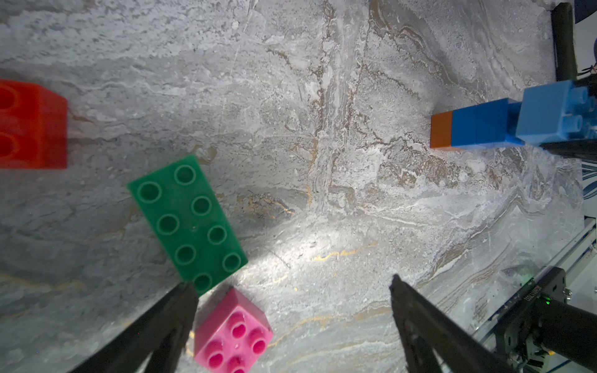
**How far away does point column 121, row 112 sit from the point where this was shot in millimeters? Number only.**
108

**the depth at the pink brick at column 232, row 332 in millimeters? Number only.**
113

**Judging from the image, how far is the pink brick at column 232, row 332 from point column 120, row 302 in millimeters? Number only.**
60

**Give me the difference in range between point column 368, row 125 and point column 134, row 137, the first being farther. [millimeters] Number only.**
65

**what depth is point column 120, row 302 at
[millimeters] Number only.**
109

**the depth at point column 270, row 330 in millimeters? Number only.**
125

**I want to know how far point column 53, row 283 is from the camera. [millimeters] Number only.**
98

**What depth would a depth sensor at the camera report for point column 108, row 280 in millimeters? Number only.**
107

